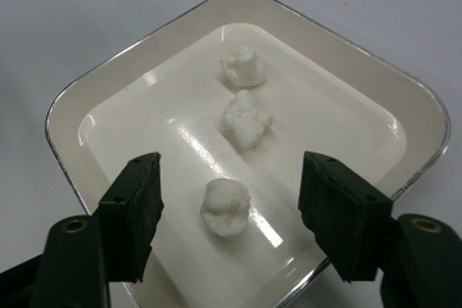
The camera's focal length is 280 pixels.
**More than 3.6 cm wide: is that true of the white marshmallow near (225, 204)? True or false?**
False.

